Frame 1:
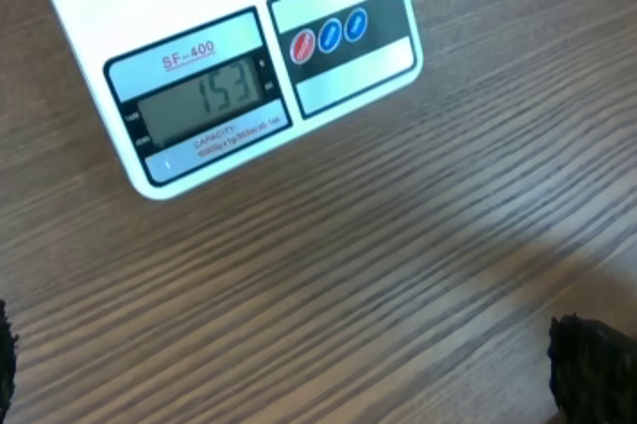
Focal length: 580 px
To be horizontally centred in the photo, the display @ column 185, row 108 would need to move right.
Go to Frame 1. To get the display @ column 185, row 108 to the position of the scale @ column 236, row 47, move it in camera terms 2.1 cm to the right, 2.6 cm up and 0.5 cm forward.
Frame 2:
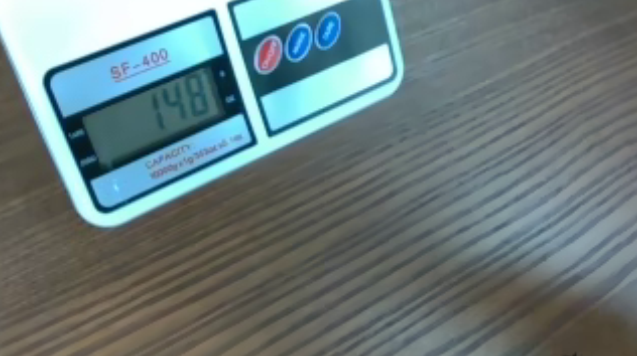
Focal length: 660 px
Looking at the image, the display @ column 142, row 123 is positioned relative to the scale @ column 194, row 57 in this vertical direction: down.
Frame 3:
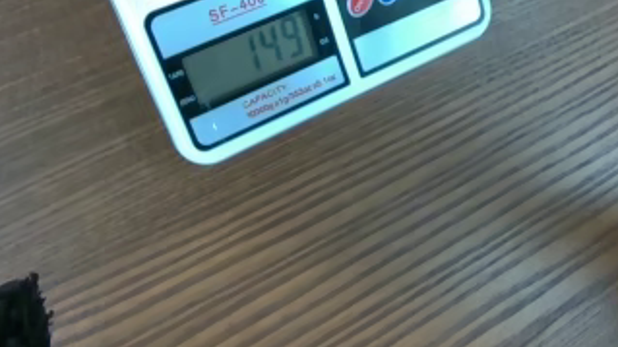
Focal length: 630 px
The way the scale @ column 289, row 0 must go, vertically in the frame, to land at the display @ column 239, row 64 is down.
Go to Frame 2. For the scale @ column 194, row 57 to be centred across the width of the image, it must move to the right.
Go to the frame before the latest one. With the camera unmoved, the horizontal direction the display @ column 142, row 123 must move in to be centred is right.
